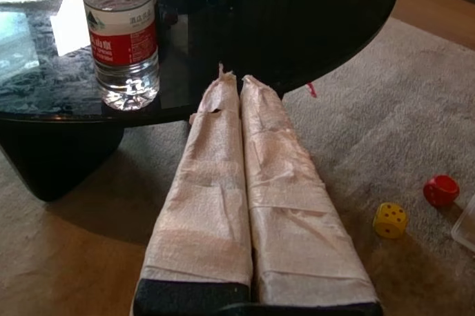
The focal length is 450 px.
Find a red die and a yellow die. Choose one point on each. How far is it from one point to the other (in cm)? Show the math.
Red die: pixel (441, 191), depth: about 90.8 cm
Yellow die: pixel (389, 219), depth: about 85.5 cm
Difference in the image plane: about 13.8 cm
Depth difference = 90.8 - 85.5 = 5.3 cm
Straight-line distance = sqrt(difference in the image plane^2 + depth difference^2) = sqrt(13.8^2 + 5.3^2) = 14.8 cm
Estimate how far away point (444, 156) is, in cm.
104.7
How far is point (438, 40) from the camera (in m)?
1.42
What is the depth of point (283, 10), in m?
0.65
